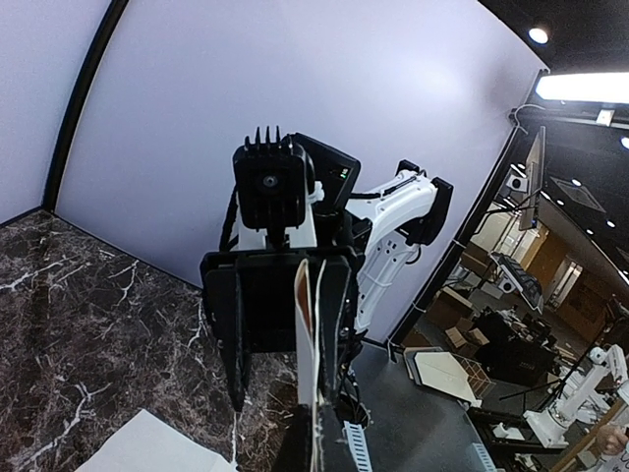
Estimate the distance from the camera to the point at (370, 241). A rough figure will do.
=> 0.38 m
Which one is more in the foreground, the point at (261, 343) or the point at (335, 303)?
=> the point at (335, 303)
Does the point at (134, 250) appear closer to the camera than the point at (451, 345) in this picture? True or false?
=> true
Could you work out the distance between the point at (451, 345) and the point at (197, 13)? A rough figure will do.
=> 3.59 m
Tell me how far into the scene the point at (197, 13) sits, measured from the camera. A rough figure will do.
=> 0.61 m
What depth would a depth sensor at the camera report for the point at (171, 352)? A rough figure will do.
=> 0.52 m
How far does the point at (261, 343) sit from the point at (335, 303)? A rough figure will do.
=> 0.07 m
